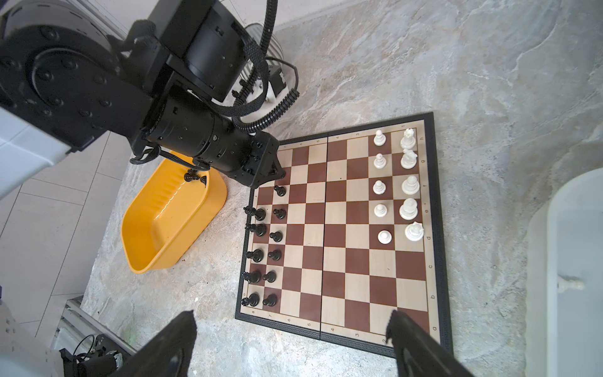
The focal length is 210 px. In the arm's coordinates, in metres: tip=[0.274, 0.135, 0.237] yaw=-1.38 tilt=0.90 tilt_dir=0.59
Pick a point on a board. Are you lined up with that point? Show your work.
Board: at (346, 278)
Spot straight below the gripper: (360, 296)
Error right in the image ~ -0.014 m
Error up in the image ~ 0.021 m
Image right, in the arm's axes = (cos(yaw), sin(yaw)) = (cos(-1.38), sin(-1.38)) = (0.190, -0.982)
Image up, in the arm's axes = (-sin(yaw), cos(yaw)) = (0.982, 0.190)
Move = error right * image right + error up * image up = -0.014 * (0.190, -0.982) + 0.021 * (0.982, 0.190) = (0.018, 0.018) m
Target = tip + move = (0.274, 0.135) + (0.018, 0.018) = (0.292, 0.153) m
Length of the move = sqrt(0.018**2 + 0.018**2) = 0.025 m
Lined up (within 0.02 m)? 0.025 >= 0.02, so no
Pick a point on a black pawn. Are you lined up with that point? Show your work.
Black pawn: at (271, 300)
Spot straight below the gripper: (360, 296)
Error right in the image ~ -0.127 m
Error up in the image ~ -0.006 m
Image right, in the arm's axes = (cos(yaw), sin(yaw)) = (cos(-1.38), sin(-1.38)) = (0.190, -0.982)
Image up, in the arm's axes = (-sin(yaw), cos(yaw)) = (0.982, 0.190)
Move = error right * image right + error up * image up = -0.127 * (0.190, -0.982) + (-0.006) * (0.982, 0.190) = (-0.030, 0.124) m
Target = tip + move = (0.274, 0.135) + (-0.030, 0.124) = (0.244, 0.259) m
Length of the move = sqrt((-0.030)**2 + 0.124**2) = 0.128 m
Lined up (within 0.02 m)? 0.128 >= 0.02, so no
